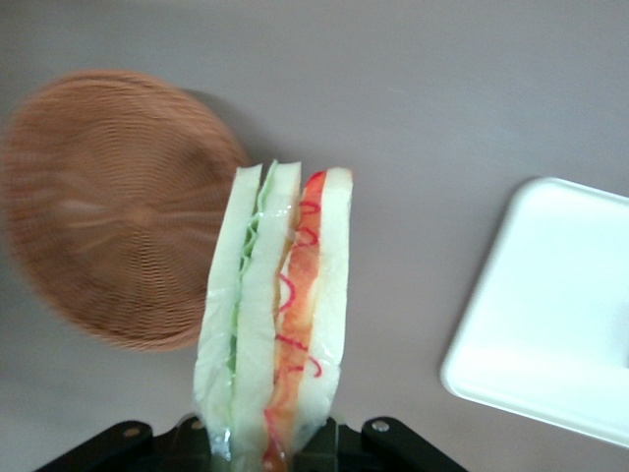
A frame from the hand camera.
1. Give the depth of point (267, 165) relative to the camera. Reply in plain English.
It's 40.7 cm away.
2. Where in the image do you see the tray, and how far from the camera (in centimeters)?
(551, 333), 41.7 cm
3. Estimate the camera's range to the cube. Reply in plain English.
The camera can't see the cube from here.
4. Where in the image do you see a sandwich, and how far from the camera (in centimeters)?
(281, 316), 10.8 cm
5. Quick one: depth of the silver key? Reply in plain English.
No silver key in view, so I can't say.
6. how far away is point (122, 37) from the basket at pixel (113, 206)
Reply in plain English.
They're about 18.0 cm apart.
